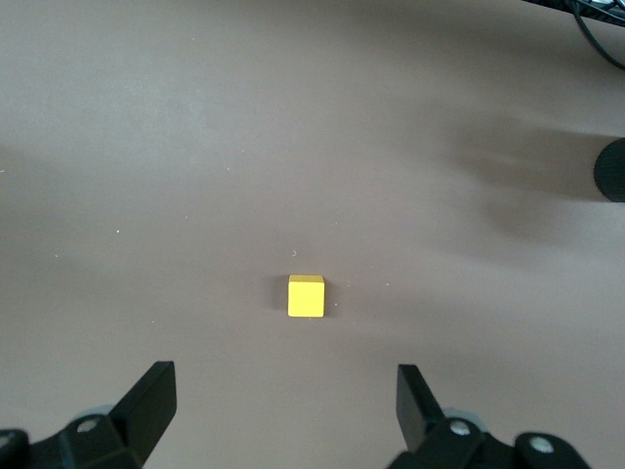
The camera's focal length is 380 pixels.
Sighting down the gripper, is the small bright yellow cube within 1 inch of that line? No
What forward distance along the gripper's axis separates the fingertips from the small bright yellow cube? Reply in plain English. 14.0 inches or so.
